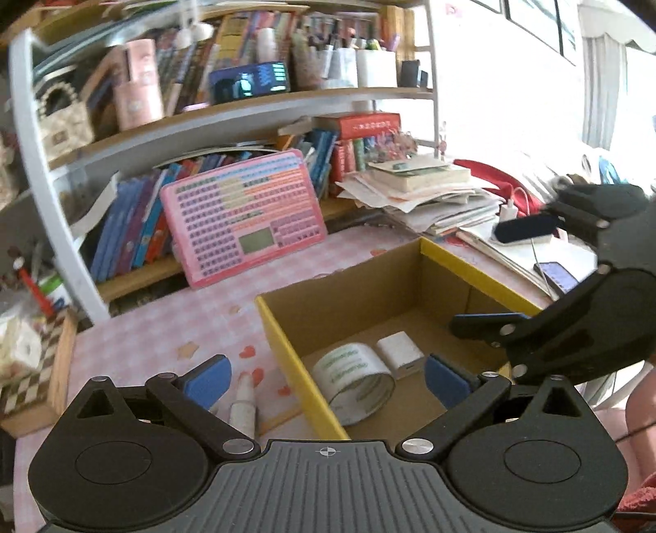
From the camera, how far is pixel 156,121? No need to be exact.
I'd say 42 cm.
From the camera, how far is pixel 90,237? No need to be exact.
I'd say 51 cm.
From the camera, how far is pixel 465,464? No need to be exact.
I'd say 5 cm.
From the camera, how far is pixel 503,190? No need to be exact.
I'd say 95 cm.
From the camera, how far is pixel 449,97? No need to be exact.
I'd say 108 cm.
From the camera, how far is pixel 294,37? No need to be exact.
I'd say 51 cm.
